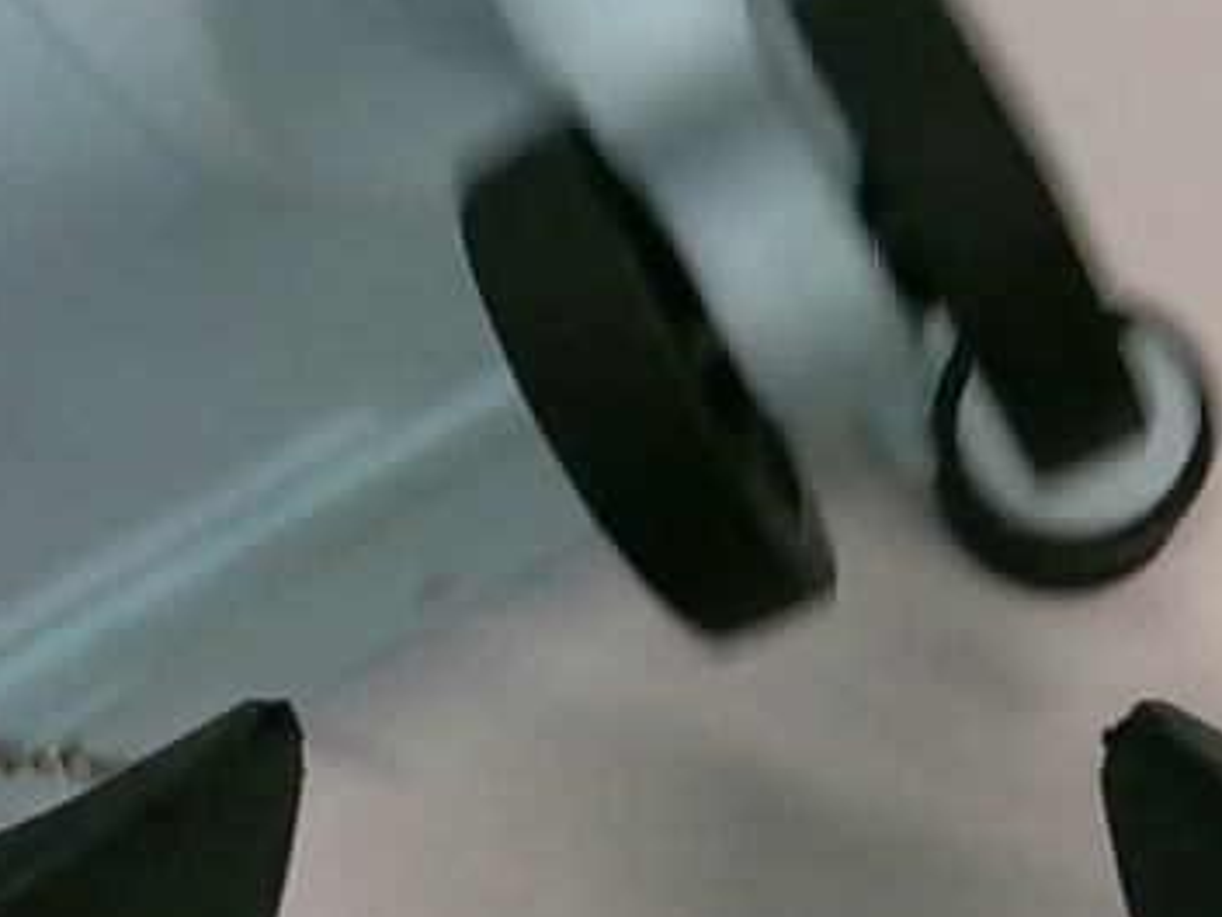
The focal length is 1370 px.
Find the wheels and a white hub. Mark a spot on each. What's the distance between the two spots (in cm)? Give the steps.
Wheels: at (654, 397), depth ≈ 12.6 cm
White hub: at (1109, 498), depth ≈ 27.3 cm
Offset in the image plane ≈ 8.3 cm
Depth offset = 27.3 − 12.6 = 14.7 cm
Distance = √(offset in the image plane² + depth offset²) = √(8.3² + 14.7²) = 16.9 cm
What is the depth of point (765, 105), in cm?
12.9
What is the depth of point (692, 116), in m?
0.127
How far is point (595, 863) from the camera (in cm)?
32.3
